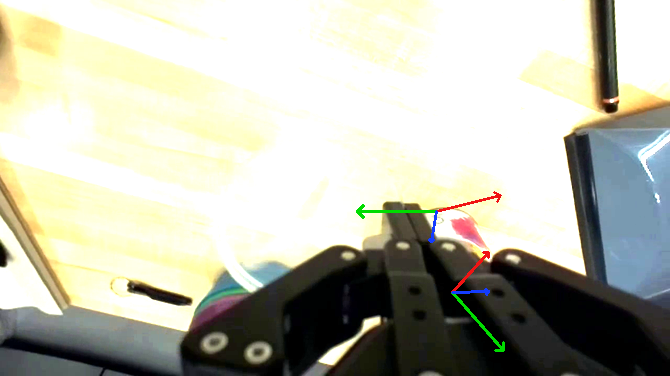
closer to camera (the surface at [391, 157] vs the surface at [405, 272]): the surface at [405, 272]
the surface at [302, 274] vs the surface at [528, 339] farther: the surface at [302, 274]
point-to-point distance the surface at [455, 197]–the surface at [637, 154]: 0.147m
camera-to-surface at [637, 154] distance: 0.313m
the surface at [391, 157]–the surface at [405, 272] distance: 0.227m
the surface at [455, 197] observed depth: 0.346m
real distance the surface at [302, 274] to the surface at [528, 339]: 0.058m
